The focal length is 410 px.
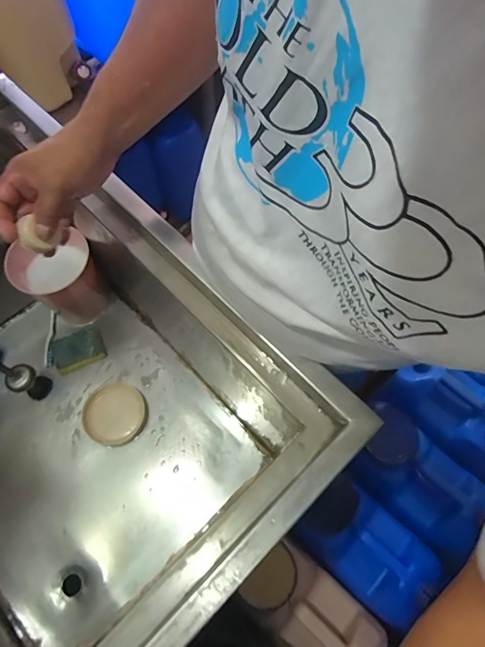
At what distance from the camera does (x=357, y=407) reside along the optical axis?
410 mm

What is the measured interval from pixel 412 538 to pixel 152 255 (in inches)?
29.26

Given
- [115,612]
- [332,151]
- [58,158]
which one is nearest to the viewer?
[332,151]

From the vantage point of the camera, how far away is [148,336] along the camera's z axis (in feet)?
2.872

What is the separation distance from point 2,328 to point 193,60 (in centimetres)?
71.3

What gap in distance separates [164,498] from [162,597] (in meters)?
0.401

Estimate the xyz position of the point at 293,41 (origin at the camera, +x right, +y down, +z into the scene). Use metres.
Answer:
(0.027, -0.149, 0.214)

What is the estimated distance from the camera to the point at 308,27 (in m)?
0.206

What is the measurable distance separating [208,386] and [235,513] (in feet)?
1.472

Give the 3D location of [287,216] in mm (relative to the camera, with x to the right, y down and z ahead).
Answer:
(34, -81, 307)

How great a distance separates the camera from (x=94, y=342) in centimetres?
84.4

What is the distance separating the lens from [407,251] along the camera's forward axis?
0.221m

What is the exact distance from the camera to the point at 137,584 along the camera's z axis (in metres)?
0.692

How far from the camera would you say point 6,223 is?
39.7 centimetres

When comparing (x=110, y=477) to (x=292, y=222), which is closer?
(x=292, y=222)

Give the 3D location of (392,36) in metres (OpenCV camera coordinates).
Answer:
(0.068, -0.130, 0.184)

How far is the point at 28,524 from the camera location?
0.740 metres

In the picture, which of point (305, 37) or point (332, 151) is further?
point (332, 151)

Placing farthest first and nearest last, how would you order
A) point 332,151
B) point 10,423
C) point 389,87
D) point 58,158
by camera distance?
point 10,423 > point 58,158 > point 332,151 > point 389,87

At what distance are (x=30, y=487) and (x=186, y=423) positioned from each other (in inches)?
12.41

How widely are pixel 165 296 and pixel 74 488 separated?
42.4cm

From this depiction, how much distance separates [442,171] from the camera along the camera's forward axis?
7.19 inches

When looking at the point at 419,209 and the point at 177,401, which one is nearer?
the point at 419,209
